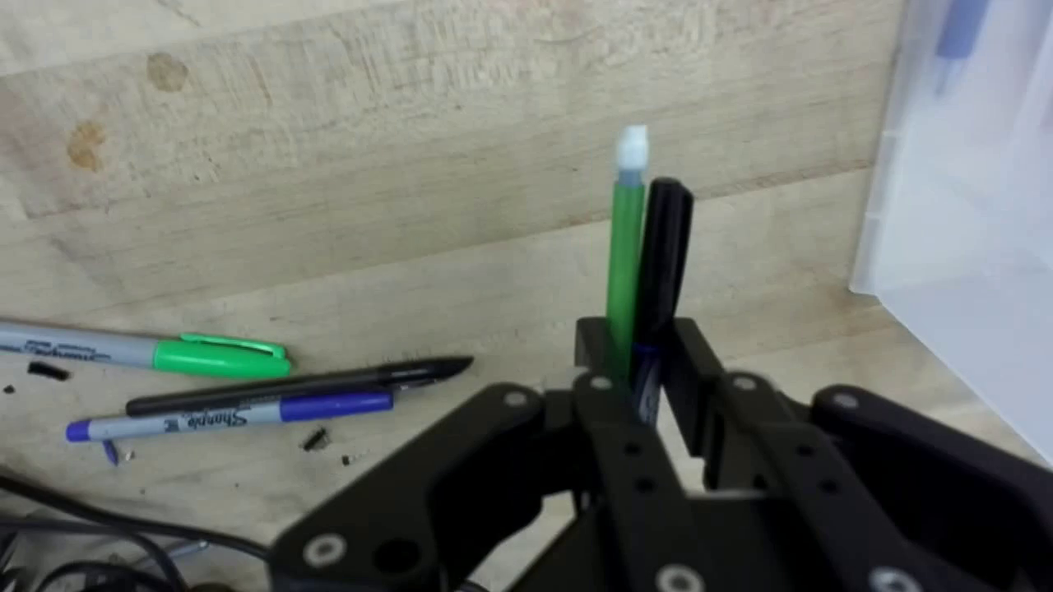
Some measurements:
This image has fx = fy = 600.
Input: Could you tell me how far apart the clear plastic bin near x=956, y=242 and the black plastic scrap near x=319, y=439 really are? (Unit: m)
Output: 0.310
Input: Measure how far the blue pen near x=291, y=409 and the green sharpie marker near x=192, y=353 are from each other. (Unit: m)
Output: 0.046
